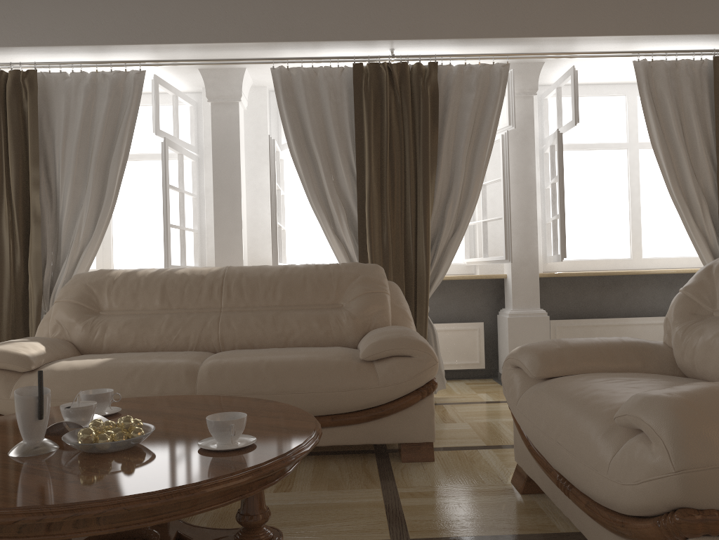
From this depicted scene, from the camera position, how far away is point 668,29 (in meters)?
3.98

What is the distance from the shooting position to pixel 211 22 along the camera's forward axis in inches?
154

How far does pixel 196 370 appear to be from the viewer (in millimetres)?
2724

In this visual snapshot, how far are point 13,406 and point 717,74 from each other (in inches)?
177

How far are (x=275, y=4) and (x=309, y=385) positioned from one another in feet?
8.23

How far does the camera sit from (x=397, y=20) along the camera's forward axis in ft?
12.9

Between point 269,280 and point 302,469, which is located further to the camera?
point 269,280

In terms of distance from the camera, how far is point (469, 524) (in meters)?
2.03

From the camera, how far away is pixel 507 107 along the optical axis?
171 inches

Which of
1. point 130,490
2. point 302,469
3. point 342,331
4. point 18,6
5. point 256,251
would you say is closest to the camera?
point 130,490

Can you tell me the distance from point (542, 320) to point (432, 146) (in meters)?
1.48

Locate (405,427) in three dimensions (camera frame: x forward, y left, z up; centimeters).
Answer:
(273, -20, -69)

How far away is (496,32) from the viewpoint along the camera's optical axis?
395 cm

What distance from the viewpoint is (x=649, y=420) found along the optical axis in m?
1.29

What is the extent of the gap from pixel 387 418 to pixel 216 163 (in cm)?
248

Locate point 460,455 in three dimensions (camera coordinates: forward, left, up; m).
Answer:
(2.81, -0.45, -0.83)

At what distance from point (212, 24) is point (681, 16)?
9.79 ft

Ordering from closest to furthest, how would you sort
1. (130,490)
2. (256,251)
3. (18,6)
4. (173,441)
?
(130,490) < (173,441) < (18,6) < (256,251)

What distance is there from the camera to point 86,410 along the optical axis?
1.77 m

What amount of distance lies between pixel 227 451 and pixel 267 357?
122 cm

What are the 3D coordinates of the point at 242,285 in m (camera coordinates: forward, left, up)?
(3.34, 0.63, -0.08)

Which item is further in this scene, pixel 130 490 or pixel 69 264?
pixel 69 264

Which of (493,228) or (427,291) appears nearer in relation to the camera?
(427,291)
